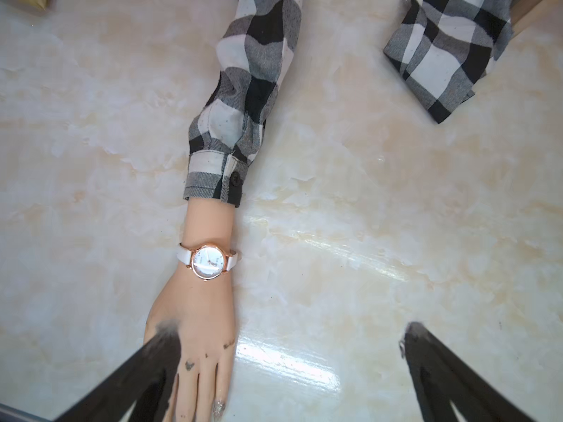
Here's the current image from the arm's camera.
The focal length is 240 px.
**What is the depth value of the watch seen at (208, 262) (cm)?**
22.4 centimeters

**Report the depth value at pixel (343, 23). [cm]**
29.1 centimeters

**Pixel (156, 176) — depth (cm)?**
26.8 centimeters

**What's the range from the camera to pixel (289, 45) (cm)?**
23.0 centimeters

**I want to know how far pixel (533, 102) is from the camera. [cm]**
28.7 centimeters

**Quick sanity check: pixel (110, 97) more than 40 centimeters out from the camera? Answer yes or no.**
No

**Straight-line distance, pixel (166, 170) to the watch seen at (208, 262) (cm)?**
11.6 centimeters

